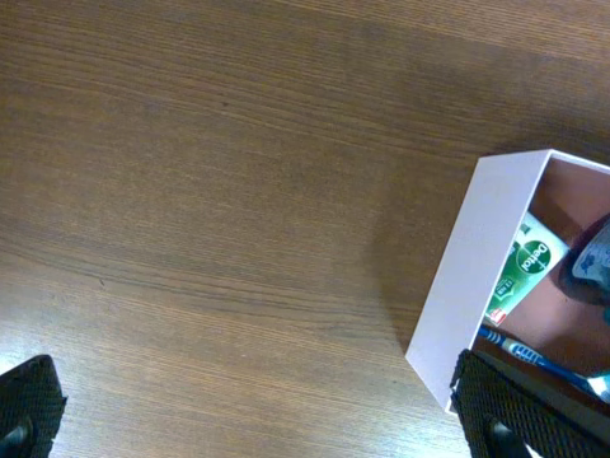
> Work out how far the gripper fingertips are from the green Dettol soap box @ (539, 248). Measure in inches.
about 13 inches
> Can you see if the toothbrush @ (511, 345) is left of the fingertips? Reply YES or NO.
NO
> how far ahead of the gripper tips is the toothbrush @ (511, 345) along its axis
Measure in inches.
about 8 inches
